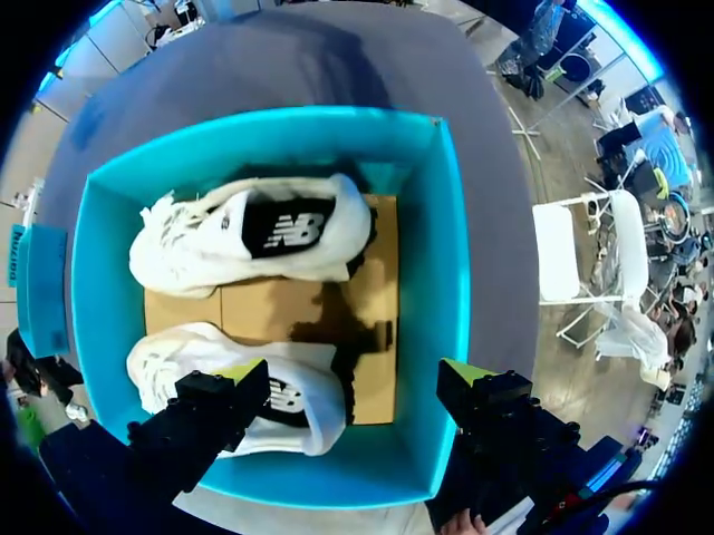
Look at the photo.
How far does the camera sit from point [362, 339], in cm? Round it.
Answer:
26 cm
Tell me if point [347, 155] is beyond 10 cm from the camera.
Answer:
Yes
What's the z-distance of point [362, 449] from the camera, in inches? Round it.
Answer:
8 in
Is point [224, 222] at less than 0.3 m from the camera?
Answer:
Yes
